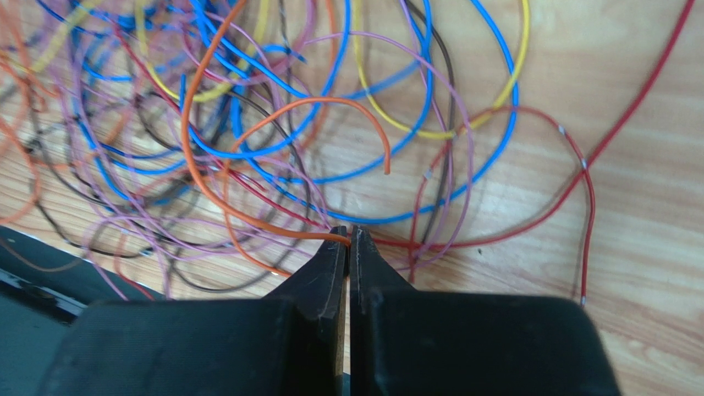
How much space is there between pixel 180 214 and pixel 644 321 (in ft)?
0.666

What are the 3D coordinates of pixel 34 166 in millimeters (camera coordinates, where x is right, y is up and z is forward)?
(-177, 17, 199)

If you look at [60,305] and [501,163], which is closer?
[501,163]

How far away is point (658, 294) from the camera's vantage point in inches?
5.16

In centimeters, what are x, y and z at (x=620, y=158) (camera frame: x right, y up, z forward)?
(10.3, 1.4, 13.2)

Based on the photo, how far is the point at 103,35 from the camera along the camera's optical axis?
0.595 feet

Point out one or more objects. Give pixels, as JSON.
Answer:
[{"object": "orange cable", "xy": [186, 137]}]

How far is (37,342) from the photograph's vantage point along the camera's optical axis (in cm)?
20.5

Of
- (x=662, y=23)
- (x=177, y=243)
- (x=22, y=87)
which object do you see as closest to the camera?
(x=662, y=23)

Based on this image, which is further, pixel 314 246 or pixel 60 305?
pixel 60 305

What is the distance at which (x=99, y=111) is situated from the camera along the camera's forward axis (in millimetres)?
184

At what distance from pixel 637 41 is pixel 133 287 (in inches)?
10.00

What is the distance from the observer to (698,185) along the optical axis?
0.415 ft

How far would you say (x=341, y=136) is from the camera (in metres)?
0.154

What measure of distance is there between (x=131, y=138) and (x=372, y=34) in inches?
5.13

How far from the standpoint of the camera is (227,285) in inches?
6.82

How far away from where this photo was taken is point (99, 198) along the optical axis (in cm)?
18.5

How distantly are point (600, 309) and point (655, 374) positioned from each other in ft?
0.098
